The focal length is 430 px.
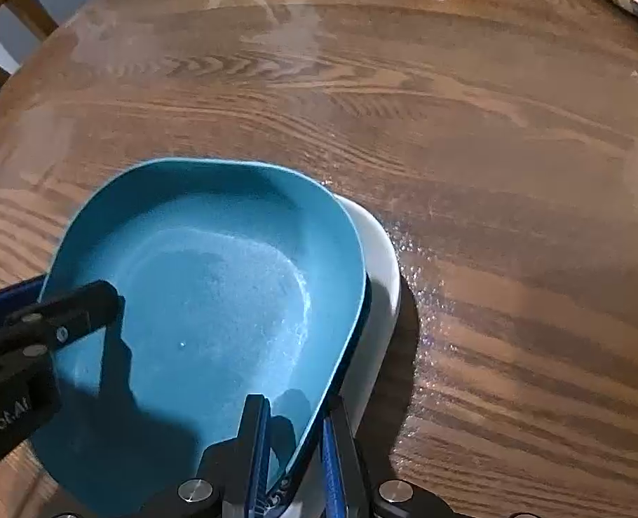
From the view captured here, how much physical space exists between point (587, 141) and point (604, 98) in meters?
0.044

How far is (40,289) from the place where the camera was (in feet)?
0.502

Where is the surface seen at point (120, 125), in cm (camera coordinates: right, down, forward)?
(-13.4, -9.5, 26.5)

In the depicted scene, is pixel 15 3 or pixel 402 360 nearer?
pixel 402 360

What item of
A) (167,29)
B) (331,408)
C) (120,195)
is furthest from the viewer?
(167,29)

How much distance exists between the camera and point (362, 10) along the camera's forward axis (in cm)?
27.3

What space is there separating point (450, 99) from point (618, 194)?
10.0 centimetres

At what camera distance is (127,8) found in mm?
377

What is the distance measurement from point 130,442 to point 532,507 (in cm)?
14.9

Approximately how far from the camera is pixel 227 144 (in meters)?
0.230

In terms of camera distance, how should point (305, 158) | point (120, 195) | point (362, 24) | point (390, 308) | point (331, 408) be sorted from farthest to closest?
point (362, 24) → point (305, 158) → point (120, 195) → point (390, 308) → point (331, 408)

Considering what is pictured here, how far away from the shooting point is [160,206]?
0.166 meters

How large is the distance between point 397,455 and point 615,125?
204 millimetres

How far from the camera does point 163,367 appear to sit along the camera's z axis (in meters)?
0.147

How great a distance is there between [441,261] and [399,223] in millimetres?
25

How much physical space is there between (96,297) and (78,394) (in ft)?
0.132

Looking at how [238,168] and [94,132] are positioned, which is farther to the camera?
[94,132]

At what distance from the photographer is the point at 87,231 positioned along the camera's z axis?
0.161 metres

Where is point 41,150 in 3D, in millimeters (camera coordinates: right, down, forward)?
(-215, -90, 281)

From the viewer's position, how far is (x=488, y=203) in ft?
0.596

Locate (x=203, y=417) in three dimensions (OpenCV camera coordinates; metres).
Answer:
(-0.039, 0.054, 0.137)

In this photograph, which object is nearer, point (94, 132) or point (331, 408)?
point (331, 408)

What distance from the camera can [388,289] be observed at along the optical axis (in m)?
0.143
